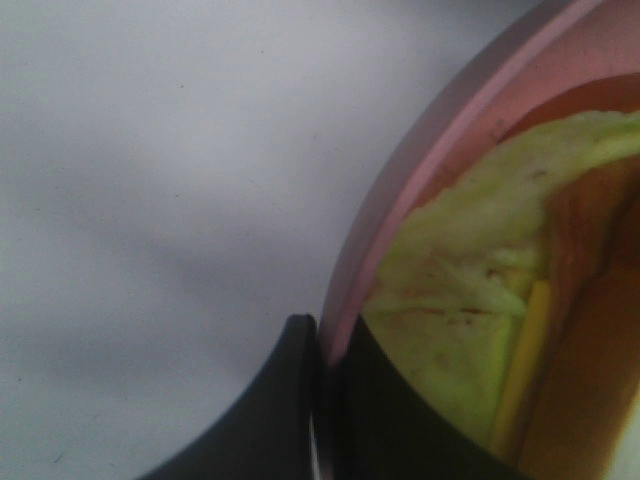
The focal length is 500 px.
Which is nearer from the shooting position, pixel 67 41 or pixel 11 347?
pixel 67 41

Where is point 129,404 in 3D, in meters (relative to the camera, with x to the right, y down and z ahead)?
(-0.094, 0.091, 0.250)

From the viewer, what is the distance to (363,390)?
0.083m

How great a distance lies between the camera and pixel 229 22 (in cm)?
20.4

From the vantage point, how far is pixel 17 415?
0.233m

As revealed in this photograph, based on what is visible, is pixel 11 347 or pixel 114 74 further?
pixel 11 347

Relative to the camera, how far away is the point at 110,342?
23.5cm

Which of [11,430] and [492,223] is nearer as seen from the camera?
[492,223]

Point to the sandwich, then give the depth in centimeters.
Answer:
[449, 309], 12.9 centimeters

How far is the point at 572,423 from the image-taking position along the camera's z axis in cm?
13.2

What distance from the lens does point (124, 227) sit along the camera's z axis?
21.9 cm

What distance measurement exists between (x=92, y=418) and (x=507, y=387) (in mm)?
202

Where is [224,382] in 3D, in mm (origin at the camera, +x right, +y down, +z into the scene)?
(-50, 85, 264)

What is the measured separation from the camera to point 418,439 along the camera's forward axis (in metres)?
0.069

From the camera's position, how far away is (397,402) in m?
0.079

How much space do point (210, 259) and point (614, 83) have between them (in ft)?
0.575

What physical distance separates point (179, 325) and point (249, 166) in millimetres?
85

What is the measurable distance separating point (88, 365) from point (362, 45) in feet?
0.638
